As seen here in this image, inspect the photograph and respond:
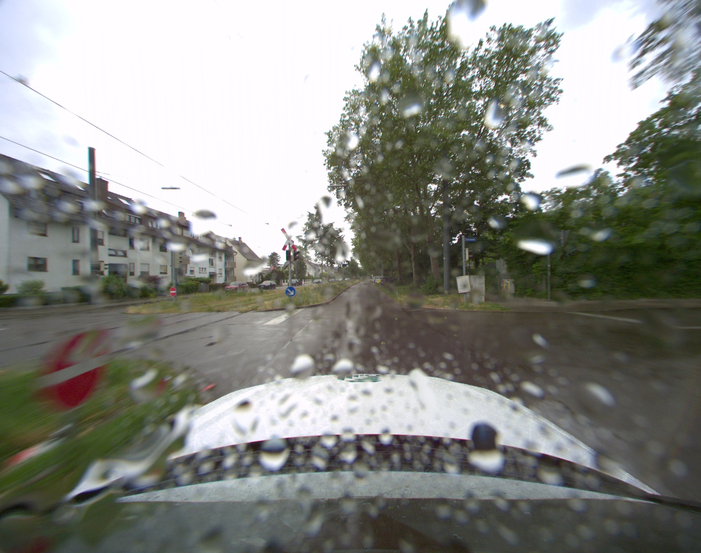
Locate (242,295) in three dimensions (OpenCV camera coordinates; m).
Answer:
(-10.46, 1.88, 24.32)

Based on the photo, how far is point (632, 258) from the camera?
13.0 metres

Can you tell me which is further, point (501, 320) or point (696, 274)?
point (696, 274)

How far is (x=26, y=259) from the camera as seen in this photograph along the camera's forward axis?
19.4 metres

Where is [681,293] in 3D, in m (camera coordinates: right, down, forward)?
(15.93, 0.92, 12.84)

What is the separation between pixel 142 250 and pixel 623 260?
4003 centimetres

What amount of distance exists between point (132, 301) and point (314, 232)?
16930 millimetres

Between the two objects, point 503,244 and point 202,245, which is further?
point 202,245

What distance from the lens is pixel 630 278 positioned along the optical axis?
13.2m

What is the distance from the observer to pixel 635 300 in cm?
1279

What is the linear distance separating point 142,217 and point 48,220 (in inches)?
379

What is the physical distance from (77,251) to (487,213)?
115 ft

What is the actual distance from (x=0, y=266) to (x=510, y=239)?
34567 mm

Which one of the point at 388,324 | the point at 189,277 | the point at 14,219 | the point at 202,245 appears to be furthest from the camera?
the point at 202,245

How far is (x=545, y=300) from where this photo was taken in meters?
13.3

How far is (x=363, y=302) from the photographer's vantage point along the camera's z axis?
1746 centimetres

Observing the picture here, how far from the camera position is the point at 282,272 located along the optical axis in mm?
14338

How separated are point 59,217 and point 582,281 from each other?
118 feet

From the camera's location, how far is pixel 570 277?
13333 mm

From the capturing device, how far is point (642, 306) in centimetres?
1126

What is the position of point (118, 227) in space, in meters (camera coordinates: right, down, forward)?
(-23.56, -4.65, 26.07)

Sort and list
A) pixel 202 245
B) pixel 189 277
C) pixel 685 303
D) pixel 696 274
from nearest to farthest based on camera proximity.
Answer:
pixel 685 303 < pixel 696 274 < pixel 189 277 < pixel 202 245

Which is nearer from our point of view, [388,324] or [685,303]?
[388,324]
